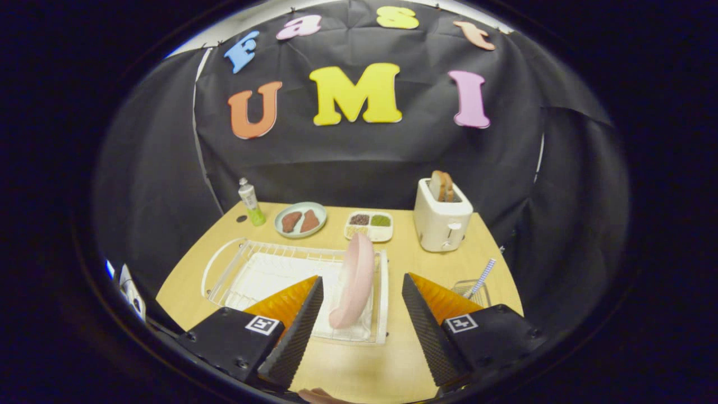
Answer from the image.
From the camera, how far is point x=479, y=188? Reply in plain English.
From where the picture was taken, point x=479, y=188 is about 0.694 m away.
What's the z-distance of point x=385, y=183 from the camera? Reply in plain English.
Point x=385, y=183 has a depth from the camera of 0.737 m.
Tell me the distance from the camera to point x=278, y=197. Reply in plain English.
The photo places point x=278, y=197 at a depth of 0.816 m.
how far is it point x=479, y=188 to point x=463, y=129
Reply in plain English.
In the real scene, point x=479, y=188 and point x=463, y=129 are separated by 0.310 m, point to point.
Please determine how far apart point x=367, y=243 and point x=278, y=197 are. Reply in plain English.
The distance of point x=367, y=243 from point x=278, y=197 is about 0.702 m.
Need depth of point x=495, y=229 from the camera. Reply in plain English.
Point x=495, y=229 sits 0.788 m from the camera.
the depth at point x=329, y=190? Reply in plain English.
The range from the camera to point x=329, y=190 is 0.775 m.
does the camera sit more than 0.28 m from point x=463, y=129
yes
